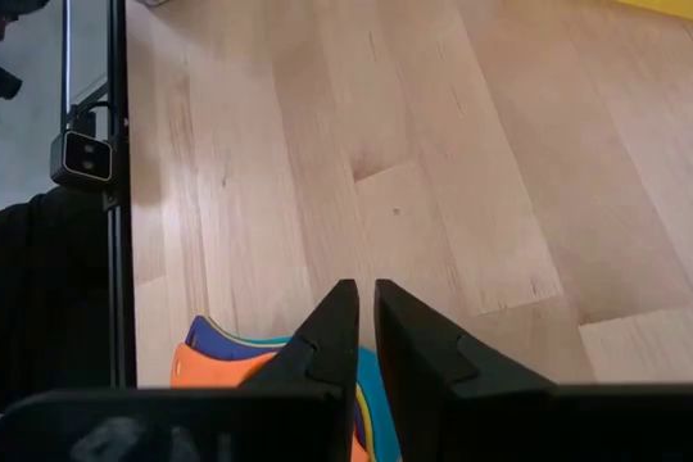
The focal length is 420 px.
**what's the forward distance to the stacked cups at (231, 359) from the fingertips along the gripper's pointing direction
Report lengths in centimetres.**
8.1 centimetres.

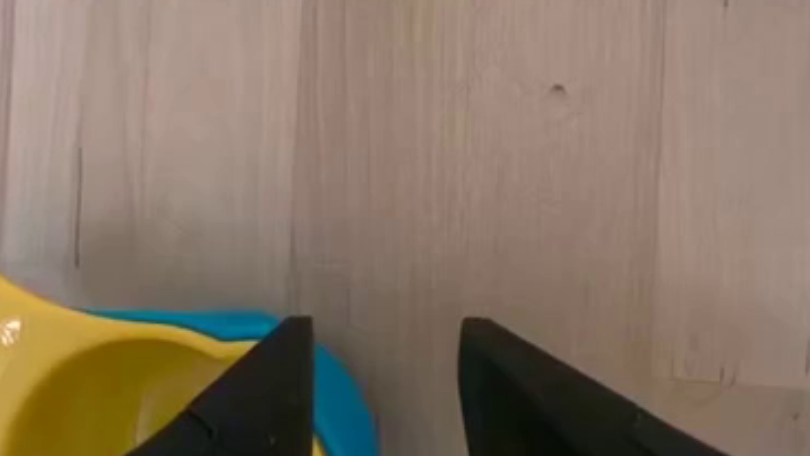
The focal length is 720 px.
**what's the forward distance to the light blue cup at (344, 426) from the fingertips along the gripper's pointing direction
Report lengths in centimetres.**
4.4 centimetres.

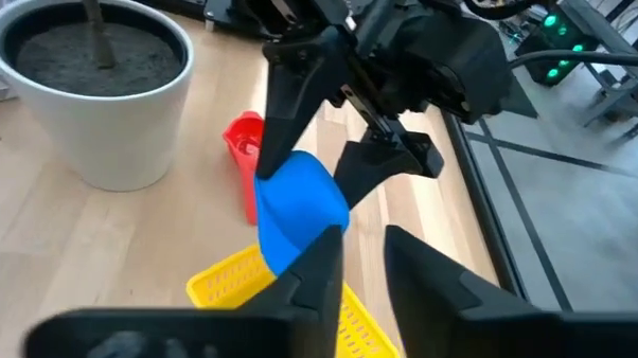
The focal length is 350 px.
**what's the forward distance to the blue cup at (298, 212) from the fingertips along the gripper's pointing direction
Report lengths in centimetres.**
7.4 centimetres.

